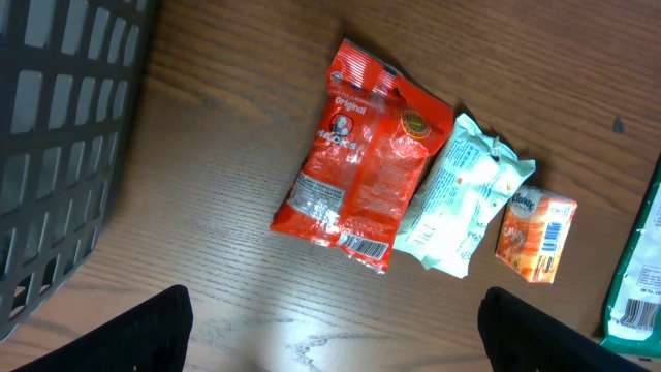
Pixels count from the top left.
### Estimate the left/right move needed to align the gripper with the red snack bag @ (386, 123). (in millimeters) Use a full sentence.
Seen from the wrist camera, the red snack bag @ (386, 123) is offset from the fingertips by 42 millimeters right.

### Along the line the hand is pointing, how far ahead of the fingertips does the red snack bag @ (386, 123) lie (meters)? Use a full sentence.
Ignoring sideways offset, the red snack bag @ (386, 123) is ahead of the fingertips along the gripper's pointing direction by 0.182 meters.

